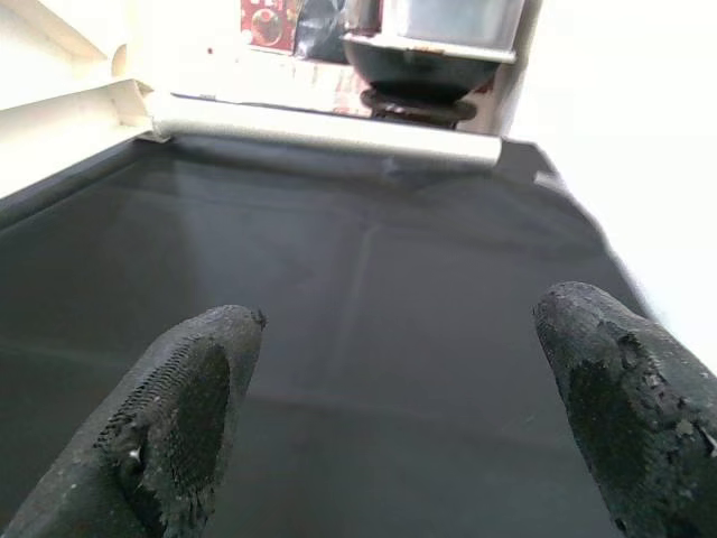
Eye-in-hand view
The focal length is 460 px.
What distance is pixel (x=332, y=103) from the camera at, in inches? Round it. Around 42in.
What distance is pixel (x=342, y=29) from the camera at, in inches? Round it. Around 40in.
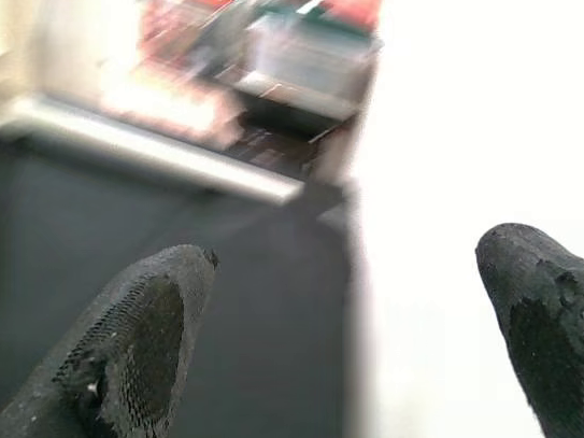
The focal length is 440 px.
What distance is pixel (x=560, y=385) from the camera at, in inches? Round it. Around 3in.
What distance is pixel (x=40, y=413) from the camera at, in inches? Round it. Around 2in.
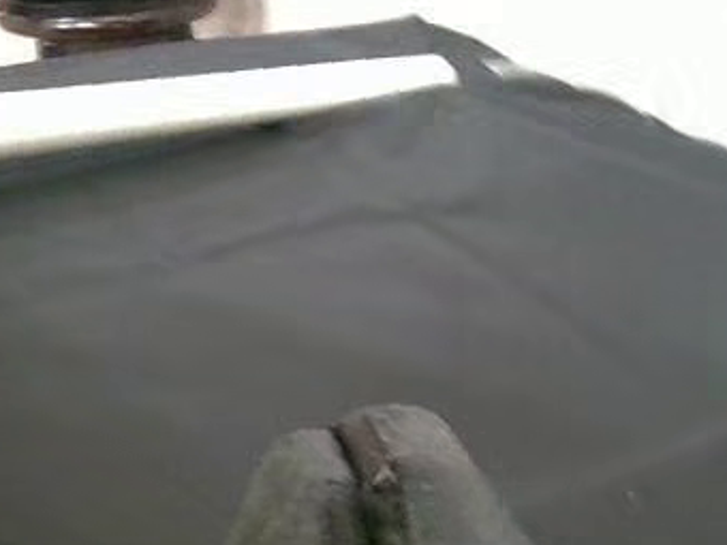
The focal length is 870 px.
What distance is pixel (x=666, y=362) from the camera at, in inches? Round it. Around 16in.
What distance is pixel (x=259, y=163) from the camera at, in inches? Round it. Around 23in.
